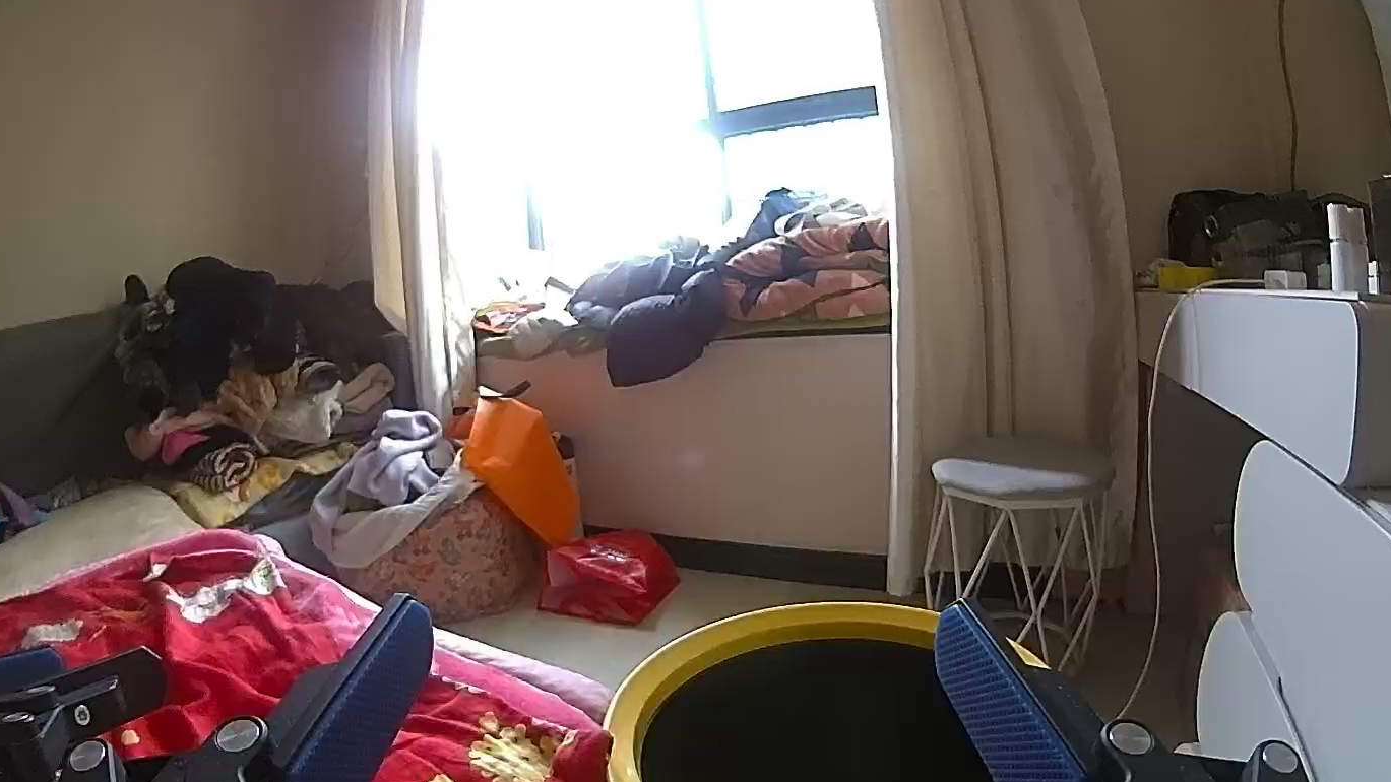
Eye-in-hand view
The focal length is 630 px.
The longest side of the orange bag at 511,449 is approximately 41 cm.
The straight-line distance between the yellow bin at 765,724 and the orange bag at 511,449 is 132 cm.
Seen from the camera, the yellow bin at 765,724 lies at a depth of 41 cm.
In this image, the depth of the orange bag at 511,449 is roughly 161 cm.
